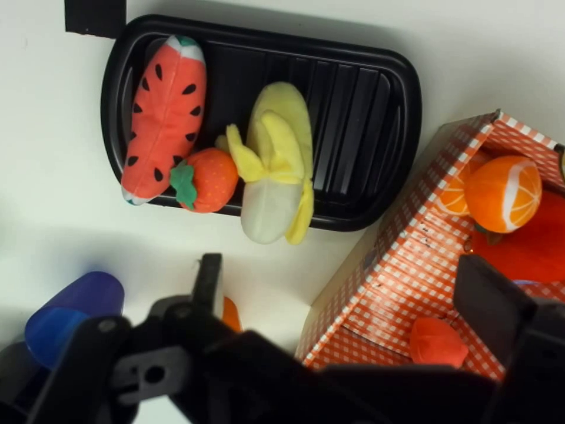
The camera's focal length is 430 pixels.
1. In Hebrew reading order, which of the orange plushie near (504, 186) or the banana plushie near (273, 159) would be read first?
the orange plushie
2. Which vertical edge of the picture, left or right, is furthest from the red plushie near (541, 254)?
left
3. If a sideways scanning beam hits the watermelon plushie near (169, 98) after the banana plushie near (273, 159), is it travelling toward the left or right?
left
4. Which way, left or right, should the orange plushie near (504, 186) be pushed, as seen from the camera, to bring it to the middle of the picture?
left
